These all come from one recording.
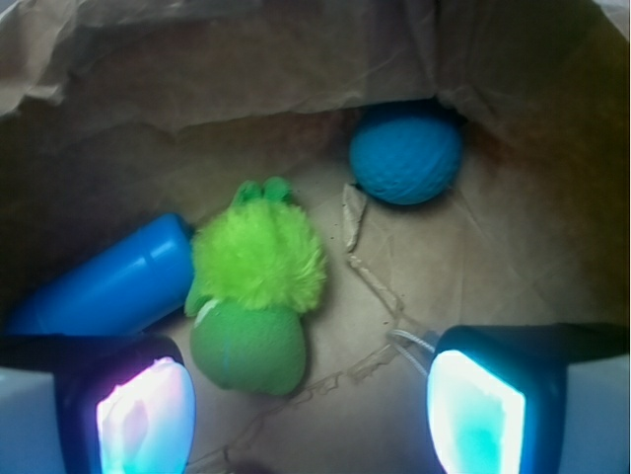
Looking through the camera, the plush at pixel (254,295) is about 95 mm away.
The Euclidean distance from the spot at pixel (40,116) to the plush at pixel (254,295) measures 77 mm.
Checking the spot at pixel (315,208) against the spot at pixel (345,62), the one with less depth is the spot at pixel (345,62).
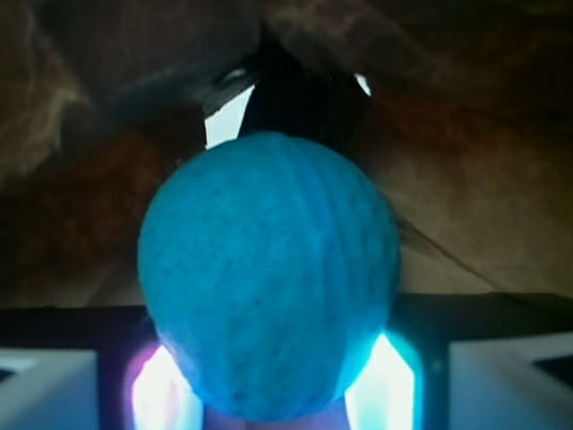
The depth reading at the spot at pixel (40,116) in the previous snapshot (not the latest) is 82 mm.
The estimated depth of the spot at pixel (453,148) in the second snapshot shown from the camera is 74 mm.
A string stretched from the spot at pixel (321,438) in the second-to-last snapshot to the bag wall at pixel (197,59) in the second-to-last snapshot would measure 123 mm.
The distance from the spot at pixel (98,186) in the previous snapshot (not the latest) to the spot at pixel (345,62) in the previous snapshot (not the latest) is 93 mm.
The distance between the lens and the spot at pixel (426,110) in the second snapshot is 75 mm.
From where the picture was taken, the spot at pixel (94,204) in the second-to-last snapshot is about 116 mm away.
